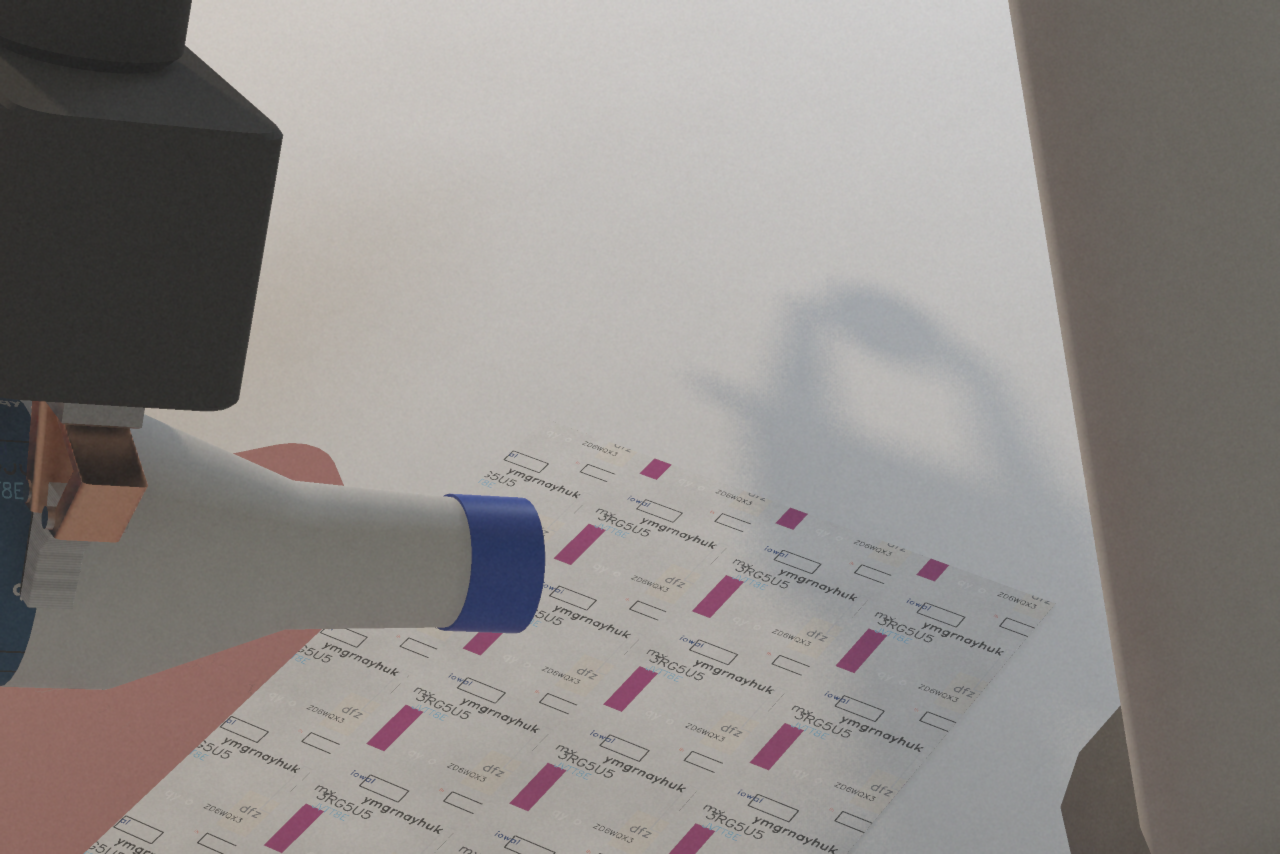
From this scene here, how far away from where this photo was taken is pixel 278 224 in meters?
1.512

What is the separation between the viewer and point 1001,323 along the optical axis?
144.8 centimetres

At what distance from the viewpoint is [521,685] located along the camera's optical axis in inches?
50.53

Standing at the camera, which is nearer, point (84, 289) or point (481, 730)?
point (84, 289)

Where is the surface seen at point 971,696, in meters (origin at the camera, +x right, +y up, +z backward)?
(0.111, -0.090, -1.275)

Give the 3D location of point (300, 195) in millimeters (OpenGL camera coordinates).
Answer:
(-136, 93, -1528)

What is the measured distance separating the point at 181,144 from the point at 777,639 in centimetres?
61.5

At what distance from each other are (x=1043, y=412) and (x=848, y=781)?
0.710ft

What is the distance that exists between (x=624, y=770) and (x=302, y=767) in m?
0.106

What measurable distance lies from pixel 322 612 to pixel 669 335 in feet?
2.124

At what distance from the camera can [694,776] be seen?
1245 millimetres

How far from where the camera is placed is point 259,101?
1.586 metres

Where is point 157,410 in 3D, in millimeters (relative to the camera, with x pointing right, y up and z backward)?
(-179, 6, -1414)

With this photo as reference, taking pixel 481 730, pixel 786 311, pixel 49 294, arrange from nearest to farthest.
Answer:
pixel 49 294 → pixel 481 730 → pixel 786 311

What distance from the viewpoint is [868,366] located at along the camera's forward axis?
4.683 feet

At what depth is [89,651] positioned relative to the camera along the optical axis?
775 mm

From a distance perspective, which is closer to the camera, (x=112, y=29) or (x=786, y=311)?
(x=112, y=29)

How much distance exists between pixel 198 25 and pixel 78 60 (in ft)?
2.968

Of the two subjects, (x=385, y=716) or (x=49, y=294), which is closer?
(x=49, y=294)

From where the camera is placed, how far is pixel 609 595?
1321mm

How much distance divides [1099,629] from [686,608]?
14.2 centimetres

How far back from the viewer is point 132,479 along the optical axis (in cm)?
72.4

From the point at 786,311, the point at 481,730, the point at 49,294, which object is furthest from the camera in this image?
the point at 786,311
